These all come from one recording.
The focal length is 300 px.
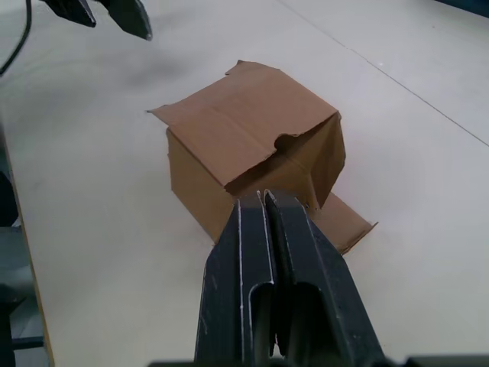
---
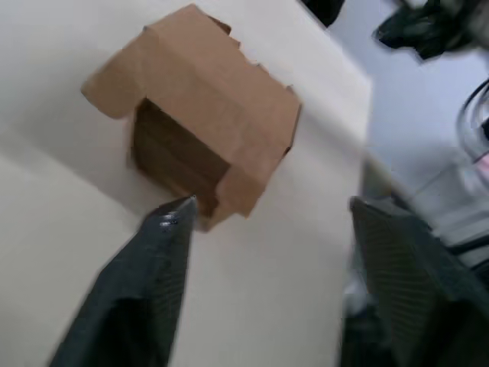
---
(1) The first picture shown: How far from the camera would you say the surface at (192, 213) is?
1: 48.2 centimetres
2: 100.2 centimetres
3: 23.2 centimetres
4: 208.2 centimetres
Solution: 3
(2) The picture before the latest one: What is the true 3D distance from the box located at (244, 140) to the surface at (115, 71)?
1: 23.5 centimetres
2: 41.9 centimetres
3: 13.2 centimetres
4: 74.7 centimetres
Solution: 1
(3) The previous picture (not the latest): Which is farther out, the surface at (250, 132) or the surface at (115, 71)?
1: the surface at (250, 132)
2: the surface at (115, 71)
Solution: 2
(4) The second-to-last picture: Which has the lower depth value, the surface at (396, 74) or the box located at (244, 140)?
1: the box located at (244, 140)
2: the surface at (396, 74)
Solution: 1
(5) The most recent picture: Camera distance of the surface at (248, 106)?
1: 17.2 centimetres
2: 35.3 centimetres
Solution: 1
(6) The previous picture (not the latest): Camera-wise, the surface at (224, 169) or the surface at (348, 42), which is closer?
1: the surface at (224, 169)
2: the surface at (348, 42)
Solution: 1
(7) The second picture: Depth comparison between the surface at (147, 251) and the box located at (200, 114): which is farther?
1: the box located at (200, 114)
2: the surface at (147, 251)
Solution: 1
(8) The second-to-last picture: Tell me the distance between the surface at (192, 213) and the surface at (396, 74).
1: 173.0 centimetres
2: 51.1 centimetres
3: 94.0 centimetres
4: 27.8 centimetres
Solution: 4
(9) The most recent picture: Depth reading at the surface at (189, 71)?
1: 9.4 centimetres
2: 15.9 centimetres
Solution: 2
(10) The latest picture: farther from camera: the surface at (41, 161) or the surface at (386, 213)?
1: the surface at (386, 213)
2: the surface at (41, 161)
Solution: 2
